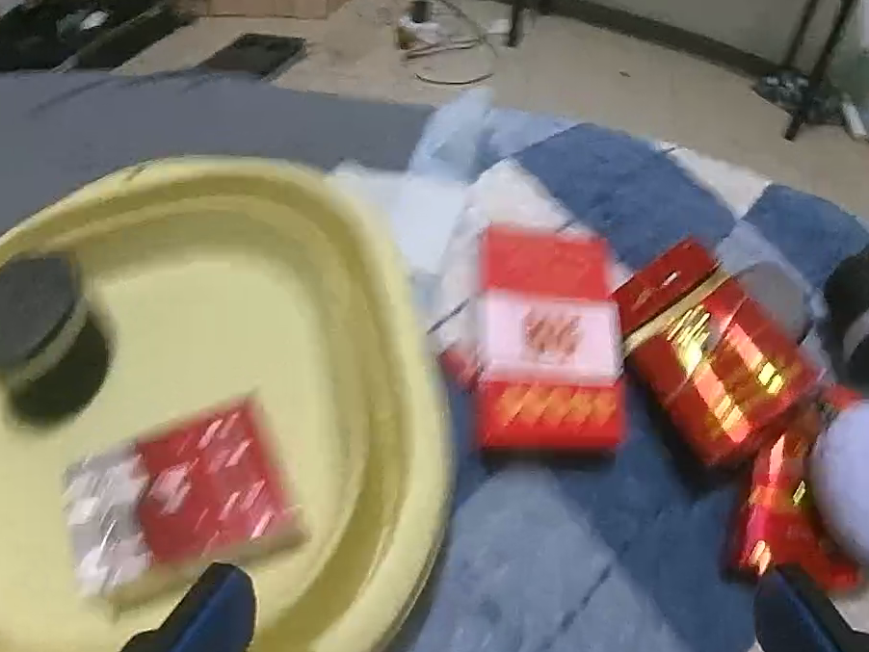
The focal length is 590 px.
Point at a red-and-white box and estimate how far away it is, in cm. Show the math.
Pixel: (547, 324)
Endpoints: (478, 338), (618, 338)
Span in the image = 618 - 478 = 140 px
Actual span ~ 5.6 cm
Depth = focal length * actual span / span in the image = 590 * 5.6 / 140 = 23.6 cm
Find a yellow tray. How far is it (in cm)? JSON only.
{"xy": [231, 279], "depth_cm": 26.4}
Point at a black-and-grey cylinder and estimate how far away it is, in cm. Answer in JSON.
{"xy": [34, 332], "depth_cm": 18.9}
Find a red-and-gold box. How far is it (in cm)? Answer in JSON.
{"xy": [713, 358], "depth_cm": 21.9}
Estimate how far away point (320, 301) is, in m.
0.249
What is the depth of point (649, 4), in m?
1.644
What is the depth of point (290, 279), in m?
0.263
